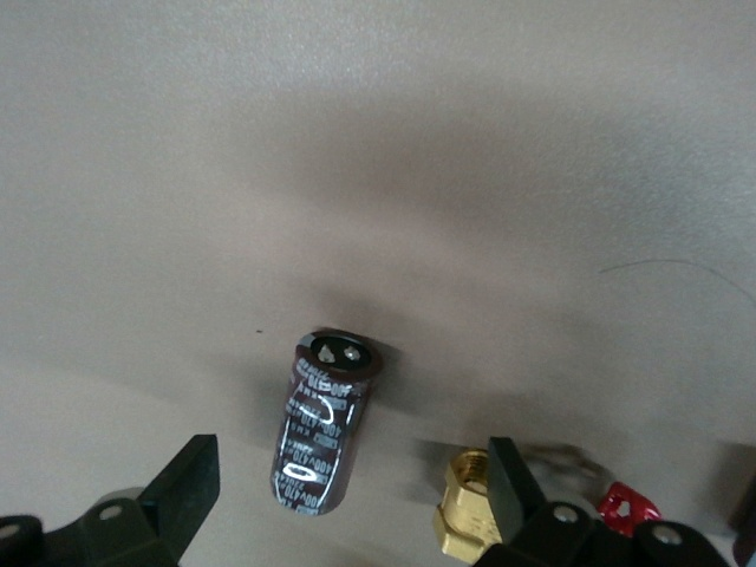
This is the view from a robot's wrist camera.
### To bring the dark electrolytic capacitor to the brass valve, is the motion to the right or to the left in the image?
right

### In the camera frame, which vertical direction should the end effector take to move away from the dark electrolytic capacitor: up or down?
down

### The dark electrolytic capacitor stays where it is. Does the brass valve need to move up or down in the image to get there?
up

